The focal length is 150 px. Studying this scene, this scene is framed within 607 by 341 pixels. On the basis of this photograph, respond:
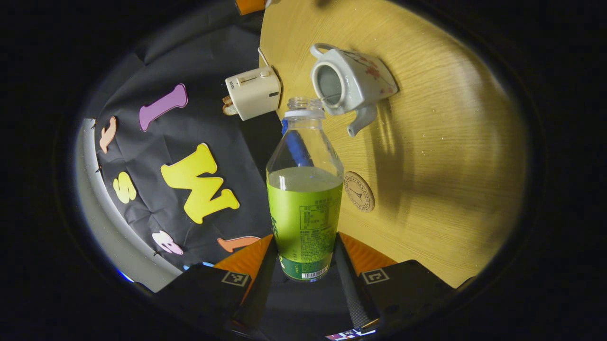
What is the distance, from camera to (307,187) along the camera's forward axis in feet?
0.291

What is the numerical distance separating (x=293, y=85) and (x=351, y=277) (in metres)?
0.392

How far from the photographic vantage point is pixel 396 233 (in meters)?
0.203

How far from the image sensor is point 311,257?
10.3 centimetres

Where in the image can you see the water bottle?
(304, 189)

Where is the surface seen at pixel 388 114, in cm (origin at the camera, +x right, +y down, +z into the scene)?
(9.3, -7.4, 13.5)

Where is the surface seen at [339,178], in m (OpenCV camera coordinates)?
(0.024, 0.004, 0.100)

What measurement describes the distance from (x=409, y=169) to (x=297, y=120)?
0.453ft

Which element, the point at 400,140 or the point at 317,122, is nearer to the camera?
the point at 317,122

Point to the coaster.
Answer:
(359, 191)

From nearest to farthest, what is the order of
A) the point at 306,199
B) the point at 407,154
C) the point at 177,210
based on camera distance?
1. the point at 306,199
2. the point at 407,154
3. the point at 177,210

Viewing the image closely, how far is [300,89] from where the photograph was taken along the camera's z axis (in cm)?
28.4

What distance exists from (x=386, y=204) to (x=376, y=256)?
5.85 inches

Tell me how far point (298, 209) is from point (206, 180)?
1.901ft

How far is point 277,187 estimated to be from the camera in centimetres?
9.4

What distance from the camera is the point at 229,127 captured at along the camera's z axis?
0.517 m

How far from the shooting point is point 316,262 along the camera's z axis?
10.7cm

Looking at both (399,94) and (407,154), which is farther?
(407,154)

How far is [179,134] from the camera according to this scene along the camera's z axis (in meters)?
0.461
